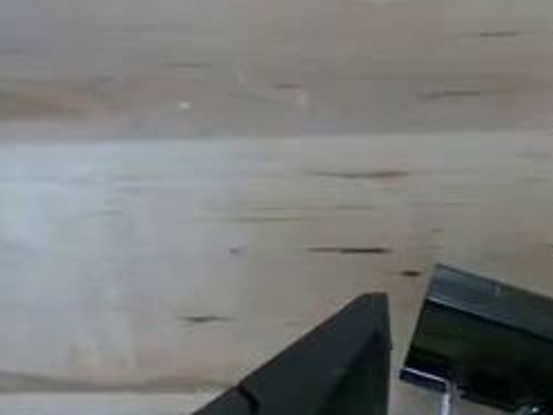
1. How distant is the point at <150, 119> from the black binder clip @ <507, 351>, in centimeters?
About 7.5 cm.
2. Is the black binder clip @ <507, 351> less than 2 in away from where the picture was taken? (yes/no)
No.
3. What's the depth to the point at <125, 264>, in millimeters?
About 142 mm.
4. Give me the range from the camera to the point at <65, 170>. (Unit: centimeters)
About 14.3 cm.
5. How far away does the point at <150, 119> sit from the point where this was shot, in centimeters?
About 13.7 cm.
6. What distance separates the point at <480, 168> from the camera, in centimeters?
About 12.1 cm.
